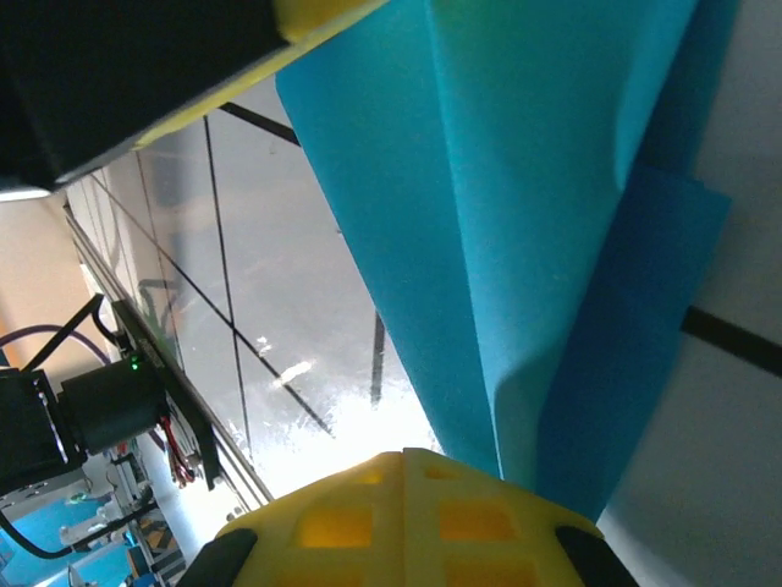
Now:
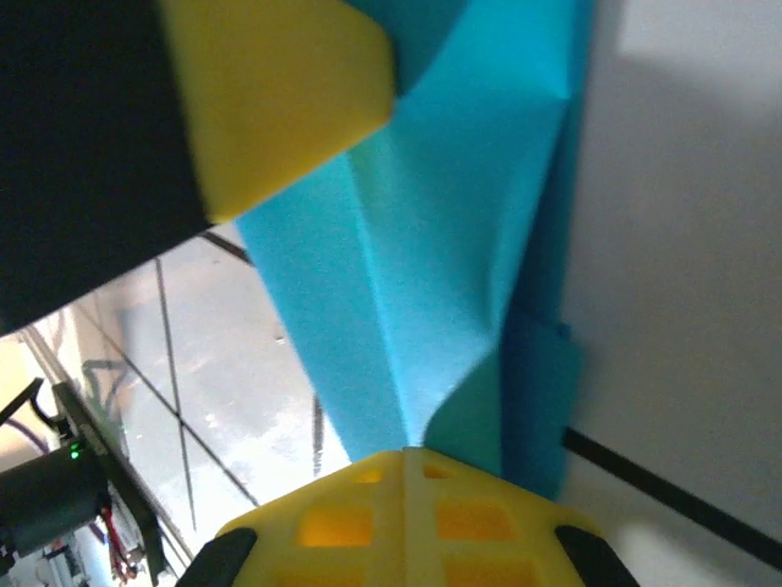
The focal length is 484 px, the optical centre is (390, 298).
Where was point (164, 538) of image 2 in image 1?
[218, 446]
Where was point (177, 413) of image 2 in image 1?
[231, 323]
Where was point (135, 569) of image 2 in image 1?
[192, 473]
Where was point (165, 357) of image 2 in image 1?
[219, 267]
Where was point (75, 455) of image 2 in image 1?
[135, 367]
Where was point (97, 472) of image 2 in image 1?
[155, 384]
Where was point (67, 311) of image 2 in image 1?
[123, 226]
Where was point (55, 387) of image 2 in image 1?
[114, 304]
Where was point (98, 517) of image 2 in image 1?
[157, 425]
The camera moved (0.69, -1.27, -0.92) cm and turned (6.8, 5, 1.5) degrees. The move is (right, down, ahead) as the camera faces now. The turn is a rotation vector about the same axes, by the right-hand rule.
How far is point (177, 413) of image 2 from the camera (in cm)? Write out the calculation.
Same point in image 1: (231, 323)
Lens distortion: small
Without the rotation = (231, 323) rotated by (-6.8, -5, -1.5) degrees = (182, 388)
Disparity in y = 388 - 413 = -25 px
Pixels from centre = 388 - 298 = 90 px
Depth = (focal length * move down - pixels from centre * move ahead) / disparity = (484 * (-1.27) - 90 * (-0.92)) / (-25) = (-614.68 - (-82.8)) / (-25) = -531.88 / (-25) = 21.3 cm
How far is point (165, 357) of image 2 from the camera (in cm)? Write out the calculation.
Same point in image 1: (219, 267)
Lens distortion: small
Without the rotation = (219, 267) rotated by (-6.8, -5, -1.5) degrees = (170, 330)
Disparity in y = 330 - 357 = -27 px
Pixels from centre = 330 - 298 = 32 px
Depth = (focal length * move down - pixels from centre * move ahead) / disparity = (484 * (-1.27) - 32 * (-0.92)) / (-27) = (-614.68 - (-29.44)) / (-27) = -585.24 / (-27) = 21.7 cm
